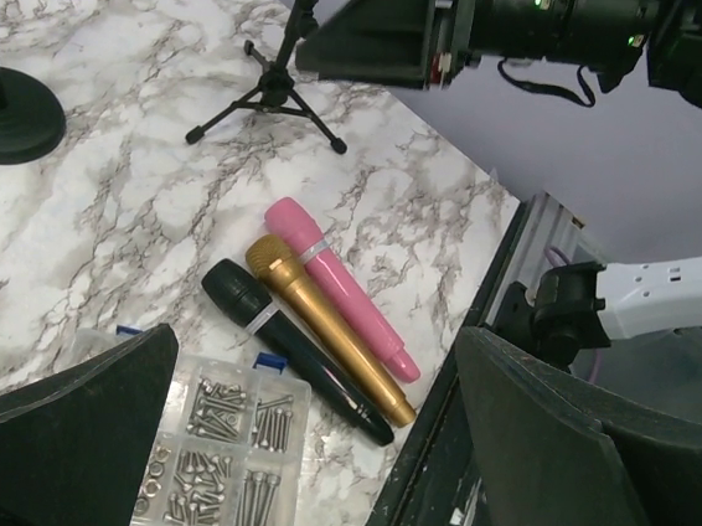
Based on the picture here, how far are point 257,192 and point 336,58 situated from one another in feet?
0.927

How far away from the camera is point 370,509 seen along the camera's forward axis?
0.439 metres

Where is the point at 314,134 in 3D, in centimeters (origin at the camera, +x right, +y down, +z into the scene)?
(-4.8, -16.6, 63.5)

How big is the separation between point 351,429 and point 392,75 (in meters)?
0.327

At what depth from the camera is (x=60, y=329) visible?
0.398 metres

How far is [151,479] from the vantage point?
37.0 cm

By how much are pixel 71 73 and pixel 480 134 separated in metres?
0.563

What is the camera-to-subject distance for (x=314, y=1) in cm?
48.5

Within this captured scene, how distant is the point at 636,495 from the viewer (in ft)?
0.198

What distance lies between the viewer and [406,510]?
1.490 feet

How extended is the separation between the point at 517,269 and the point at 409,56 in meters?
0.459

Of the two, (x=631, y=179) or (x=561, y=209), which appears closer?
(x=631, y=179)

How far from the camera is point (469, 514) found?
0.476 meters

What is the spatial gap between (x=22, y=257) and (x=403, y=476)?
404mm

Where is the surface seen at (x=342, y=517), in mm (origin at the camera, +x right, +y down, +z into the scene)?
(-7, 228, 425)

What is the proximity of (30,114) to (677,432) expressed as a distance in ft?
1.816

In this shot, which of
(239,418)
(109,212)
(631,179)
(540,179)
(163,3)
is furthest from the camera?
(540,179)

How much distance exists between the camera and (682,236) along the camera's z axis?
2.382 ft

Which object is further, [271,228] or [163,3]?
[163,3]

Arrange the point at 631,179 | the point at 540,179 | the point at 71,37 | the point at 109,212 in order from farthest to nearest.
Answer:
the point at 540,179
the point at 631,179
the point at 71,37
the point at 109,212

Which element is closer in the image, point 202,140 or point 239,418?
point 239,418

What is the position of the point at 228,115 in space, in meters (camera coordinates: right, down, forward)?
(-0.148, -0.177, 0.588)

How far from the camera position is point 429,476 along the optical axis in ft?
1.576
